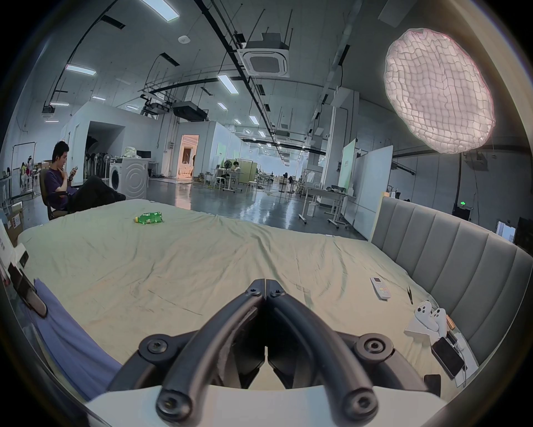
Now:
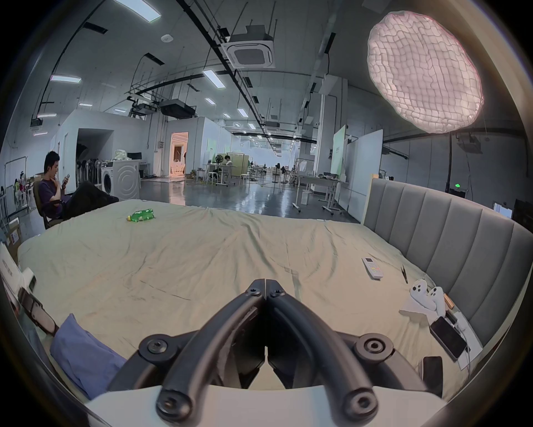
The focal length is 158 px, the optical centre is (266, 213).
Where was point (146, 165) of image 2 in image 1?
[154, 164]
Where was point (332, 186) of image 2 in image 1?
[339, 199]
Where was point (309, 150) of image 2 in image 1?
[317, 161]
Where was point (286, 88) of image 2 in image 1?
[298, 98]
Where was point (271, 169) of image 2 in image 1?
[278, 177]
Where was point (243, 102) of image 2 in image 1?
[254, 109]
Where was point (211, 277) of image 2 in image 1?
[223, 291]
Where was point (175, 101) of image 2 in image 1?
[188, 103]
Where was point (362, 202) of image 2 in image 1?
[369, 218]
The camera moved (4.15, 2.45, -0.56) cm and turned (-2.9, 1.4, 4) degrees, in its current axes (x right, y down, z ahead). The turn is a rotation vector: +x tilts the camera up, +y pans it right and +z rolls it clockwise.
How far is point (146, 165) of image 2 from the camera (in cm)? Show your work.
Match in image 1: (154, 164)
Lens distortion: too large to triangulate
Depth ≈ 581.2 cm
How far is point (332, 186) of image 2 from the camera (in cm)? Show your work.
Match in image 1: (339, 199)
Lens distortion: small
With the camera's turn undone = (339, 199) rotated by (2.9, -1.4, -4) degrees = (333, 186)
Shift in x = 333 - 332 = 1 px, too small to triangulate
Depth ≈ 328.4 cm
